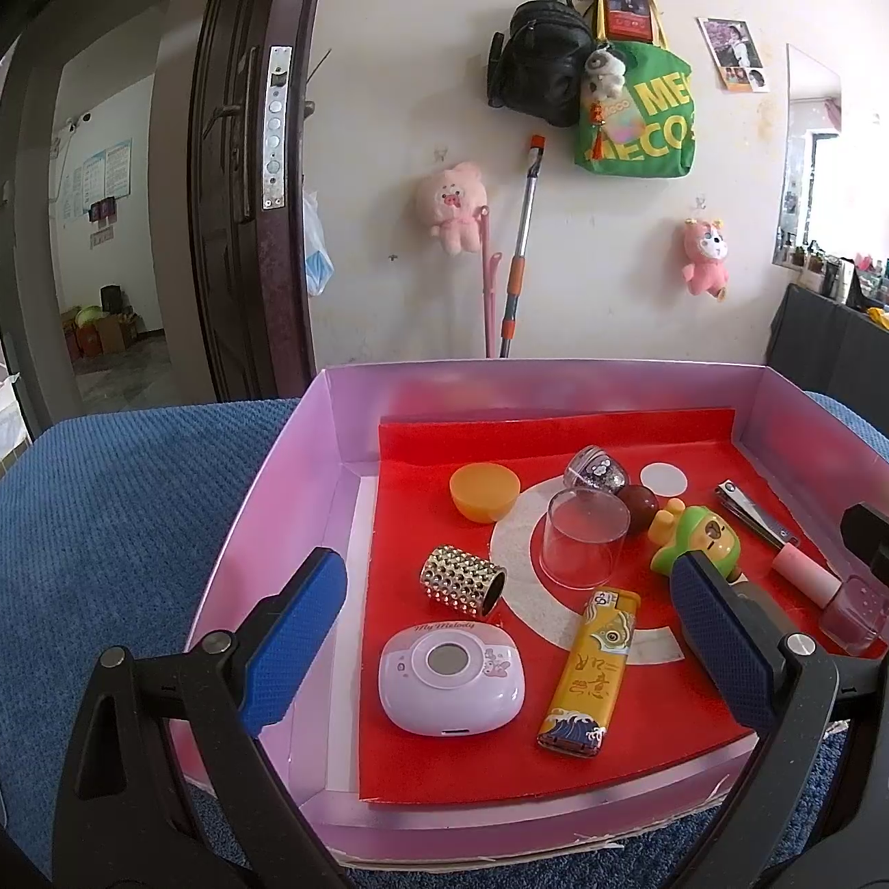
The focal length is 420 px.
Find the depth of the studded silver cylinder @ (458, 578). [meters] I'd say 0.17 meters.
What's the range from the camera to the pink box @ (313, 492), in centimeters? It's roughly 20 centimeters from the lens.
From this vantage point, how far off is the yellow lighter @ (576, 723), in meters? The camera is 0.12 meters from the yellow lighter @ (576, 723).
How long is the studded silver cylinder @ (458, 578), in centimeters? I make the studded silver cylinder @ (458, 578) about 3 centimeters.
